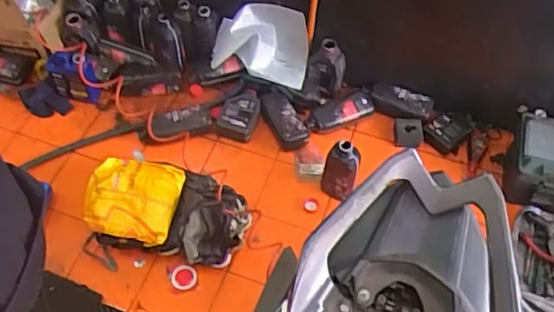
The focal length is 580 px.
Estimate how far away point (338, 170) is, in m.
1.624
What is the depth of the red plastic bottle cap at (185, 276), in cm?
159.3
